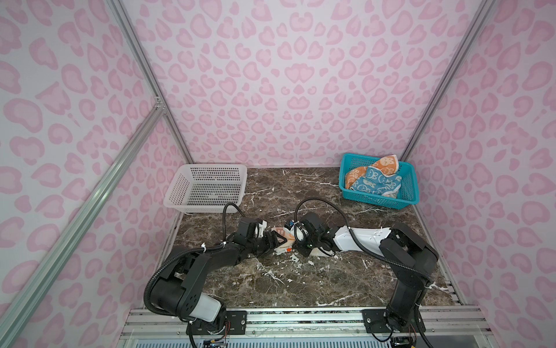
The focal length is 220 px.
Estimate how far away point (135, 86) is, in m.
0.813
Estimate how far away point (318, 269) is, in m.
0.870
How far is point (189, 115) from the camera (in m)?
1.016
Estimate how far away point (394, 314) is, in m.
0.648
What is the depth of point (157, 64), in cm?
85.1
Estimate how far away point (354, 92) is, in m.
0.951
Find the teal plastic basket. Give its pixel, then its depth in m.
(409, 193), 1.018 m
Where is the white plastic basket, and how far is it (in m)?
(191, 188), 1.127 m
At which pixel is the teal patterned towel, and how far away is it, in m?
(374, 181), 1.110 m
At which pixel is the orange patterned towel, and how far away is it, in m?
(387, 165), 1.093 m
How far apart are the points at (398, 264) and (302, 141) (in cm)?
81.4
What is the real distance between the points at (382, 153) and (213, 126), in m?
0.914
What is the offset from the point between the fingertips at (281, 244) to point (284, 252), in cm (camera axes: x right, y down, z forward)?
1.4, 3.5, 1.4
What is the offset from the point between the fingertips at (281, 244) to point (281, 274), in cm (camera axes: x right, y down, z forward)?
0.2, 10.8, -3.8
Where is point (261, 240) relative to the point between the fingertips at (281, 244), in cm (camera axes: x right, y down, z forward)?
-7.0, -3.8, -8.3
